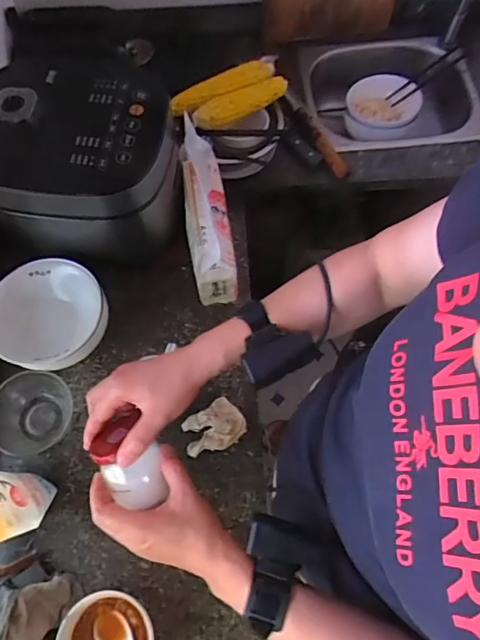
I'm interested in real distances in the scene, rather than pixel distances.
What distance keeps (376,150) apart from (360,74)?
9.42 inches

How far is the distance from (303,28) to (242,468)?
1006 mm

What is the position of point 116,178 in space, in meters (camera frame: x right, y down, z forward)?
(-0.171, -0.196, 0.670)

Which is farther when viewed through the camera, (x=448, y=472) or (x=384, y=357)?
(x=384, y=357)

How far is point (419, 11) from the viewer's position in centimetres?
110.7

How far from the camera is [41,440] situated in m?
0.729

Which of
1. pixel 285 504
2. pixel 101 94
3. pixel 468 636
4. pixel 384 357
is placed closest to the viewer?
pixel 468 636

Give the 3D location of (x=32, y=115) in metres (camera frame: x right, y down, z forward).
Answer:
(-0.288, -0.282, 0.672)

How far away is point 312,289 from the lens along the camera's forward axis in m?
0.481

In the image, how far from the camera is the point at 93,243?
0.820 meters

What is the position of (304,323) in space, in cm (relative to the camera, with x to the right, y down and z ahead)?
(6.3, 0.4, 47.4)

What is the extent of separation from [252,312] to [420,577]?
0.269 m

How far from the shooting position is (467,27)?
1.065m

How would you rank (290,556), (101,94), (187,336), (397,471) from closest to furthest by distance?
(397,471), (290,556), (101,94), (187,336)

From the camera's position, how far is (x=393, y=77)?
107.9 cm

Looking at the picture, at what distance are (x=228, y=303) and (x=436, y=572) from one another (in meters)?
0.594

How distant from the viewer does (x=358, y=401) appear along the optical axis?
39.1 cm

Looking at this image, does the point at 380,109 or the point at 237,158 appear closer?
the point at 237,158

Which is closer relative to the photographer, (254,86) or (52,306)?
(52,306)

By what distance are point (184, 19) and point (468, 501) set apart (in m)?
1.096

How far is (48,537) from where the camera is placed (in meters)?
0.677

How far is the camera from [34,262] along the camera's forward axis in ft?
2.504

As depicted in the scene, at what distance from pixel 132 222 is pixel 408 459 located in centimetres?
62.5
